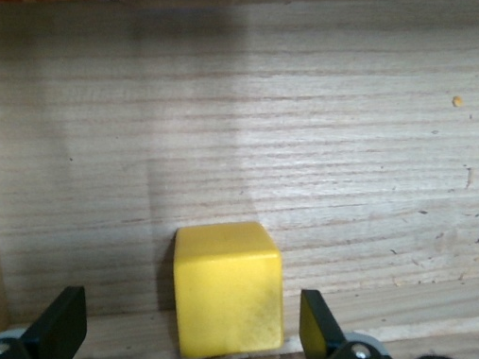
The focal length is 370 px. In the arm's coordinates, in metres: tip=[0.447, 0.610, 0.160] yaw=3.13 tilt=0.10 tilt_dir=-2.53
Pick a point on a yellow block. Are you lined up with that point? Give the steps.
Yellow block: at (228, 264)
Going straight down, the gripper lands at: (196, 297)
Offset right in the image ≈ 0.014 m
Offset up in the image ≈ 0.014 m
Image right, in the arm's axes = (cos(yaw), sin(yaw)) = (cos(3.13), sin(3.13)) = (-1.000, 0.012)
Image up, in the arm's axes = (-sin(yaw), cos(yaw)) = (-0.012, -1.000)
Move = offset right × image right + offset up × image up = 0.014 × (-1.000, 0.012) + 0.014 × (-0.012, -1.000) = (-0.014, -0.014) m
New position = tip + move = (0.447, 0.610) + (-0.014, -0.014) = (0.433, 0.596) m
Length of the move = √((-0.014)² + (-0.014)²) = 0.01980 m
Lined up (within 0.02 m)? 0.01980 < 0.02, so yes
